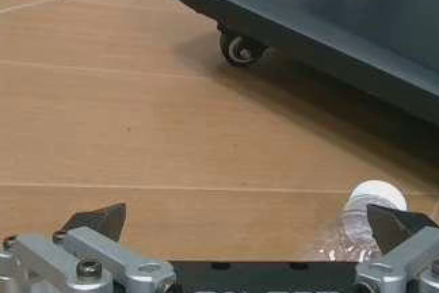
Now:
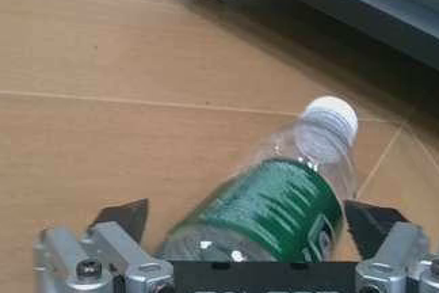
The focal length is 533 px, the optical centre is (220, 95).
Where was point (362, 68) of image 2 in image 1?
[394, 135]
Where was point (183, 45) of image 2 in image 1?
[213, 121]
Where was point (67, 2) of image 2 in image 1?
[96, 81]
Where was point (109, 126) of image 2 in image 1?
[145, 217]
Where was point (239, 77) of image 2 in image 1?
[271, 154]
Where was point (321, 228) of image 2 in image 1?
out of view
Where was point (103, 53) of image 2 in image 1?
[135, 135]
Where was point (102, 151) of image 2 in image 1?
[139, 245]
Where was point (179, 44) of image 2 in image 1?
[209, 120]
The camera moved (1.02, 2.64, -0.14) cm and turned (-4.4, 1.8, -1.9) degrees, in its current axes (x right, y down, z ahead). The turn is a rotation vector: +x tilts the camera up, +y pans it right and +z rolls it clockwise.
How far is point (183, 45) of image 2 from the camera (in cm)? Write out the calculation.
In image 1: (213, 121)
Lens distortion: small
Corrected for the turn = (213, 121) rotated by (4.4, -1.8, 1.9) degrees = (196, 80)
Disparity in y = 80 - 45 = 35 px
Pixels from centre = 80 - 95 = -15 px
Depth = (focal length * move down - pixels from centre * move ahead) / disparity = (533 * 2.64 - (-15) * (-0.14)) / 35 = (1407.12 - 2.1) / 35 = 1405.02 / 35 = 40.1 cm
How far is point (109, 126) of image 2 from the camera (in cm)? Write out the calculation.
In image 1: (145, 217)
Lens distortion: small
Corrected for the turn = (145, 217) rotated by (4.4, -1.8, 1.9) degrees = (126, 172)
Disparity in y = 172 - 126 = 46 px
Pixels from centre = 172 - 95 = 77 px
Depth = (focal length * move down - pixels from centre * move ahead) / disparity = (533 * 2.64 - 77 * (-0.14)) / 46 = (1407.12 - (-10.78)) / 46 = 1417.9 / 46 = 30.8 cm
